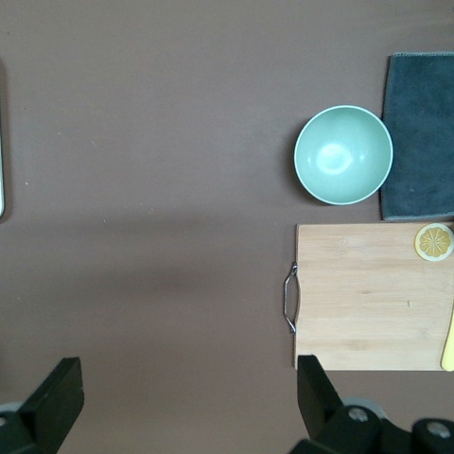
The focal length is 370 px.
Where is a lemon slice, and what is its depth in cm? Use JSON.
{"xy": [434, 240], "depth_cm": 54.5}
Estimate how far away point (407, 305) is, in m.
0.561
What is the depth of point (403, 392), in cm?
58.3
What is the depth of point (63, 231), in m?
0.575
